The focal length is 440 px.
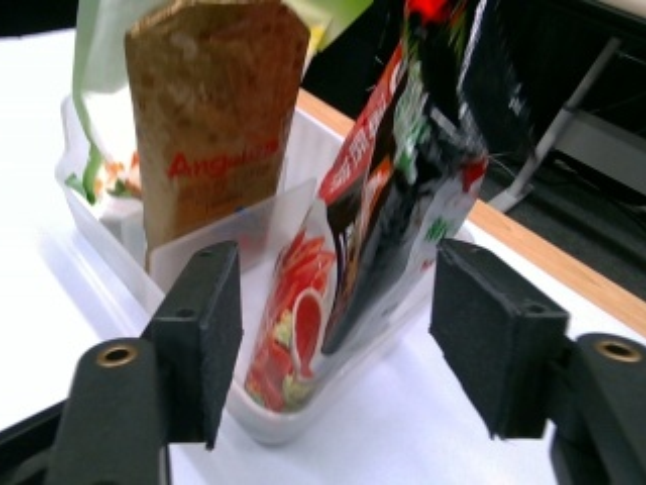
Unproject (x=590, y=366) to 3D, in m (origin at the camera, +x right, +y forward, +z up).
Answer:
(0.038, 0.063, -0.018)

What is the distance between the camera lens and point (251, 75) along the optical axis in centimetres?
20.0

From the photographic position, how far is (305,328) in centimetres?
19.2

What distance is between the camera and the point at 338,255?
198 mm

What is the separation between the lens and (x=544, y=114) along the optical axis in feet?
6.220

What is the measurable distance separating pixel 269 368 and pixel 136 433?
156mm

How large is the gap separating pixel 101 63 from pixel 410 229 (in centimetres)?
21.7

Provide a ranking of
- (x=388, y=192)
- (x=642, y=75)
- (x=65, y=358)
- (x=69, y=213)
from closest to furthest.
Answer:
(x=388, y=192)
(x=65, y=358)
(x=69, y=213)
(x=642, y=75)

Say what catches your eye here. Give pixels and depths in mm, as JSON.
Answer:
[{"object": "brown packet", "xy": [212, 110], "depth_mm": 197}, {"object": "bin", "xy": [277, 425], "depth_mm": 196}, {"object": "red-and-black bag", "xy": [414, 140], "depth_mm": 108}]

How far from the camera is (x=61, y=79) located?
16.86 inches

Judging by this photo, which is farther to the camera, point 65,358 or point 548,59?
point 548,59

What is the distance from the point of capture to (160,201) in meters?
0.216

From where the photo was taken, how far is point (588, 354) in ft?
0.216

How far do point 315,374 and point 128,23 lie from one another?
20.7 cm

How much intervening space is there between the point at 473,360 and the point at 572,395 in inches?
0.78

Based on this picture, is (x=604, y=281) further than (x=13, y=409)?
Yes

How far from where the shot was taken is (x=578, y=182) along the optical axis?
1.926 meters

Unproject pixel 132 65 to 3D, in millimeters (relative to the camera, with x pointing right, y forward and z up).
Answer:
(-77, 173, 72)
